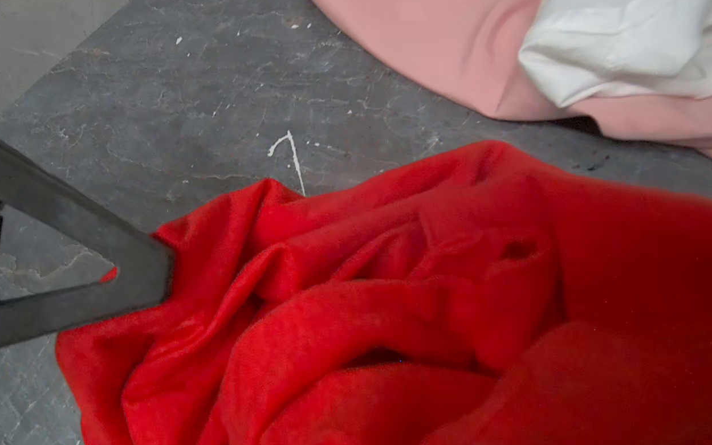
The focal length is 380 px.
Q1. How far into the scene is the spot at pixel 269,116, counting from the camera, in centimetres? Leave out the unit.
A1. 30.1

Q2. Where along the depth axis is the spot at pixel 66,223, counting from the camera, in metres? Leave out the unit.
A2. 0.088

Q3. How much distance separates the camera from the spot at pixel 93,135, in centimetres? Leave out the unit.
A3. 32.3

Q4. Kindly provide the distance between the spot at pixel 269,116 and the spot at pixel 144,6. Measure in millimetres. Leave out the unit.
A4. 287

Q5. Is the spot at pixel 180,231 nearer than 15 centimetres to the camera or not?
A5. Yes.

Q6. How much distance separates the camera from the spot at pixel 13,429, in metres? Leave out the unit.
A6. 0.184

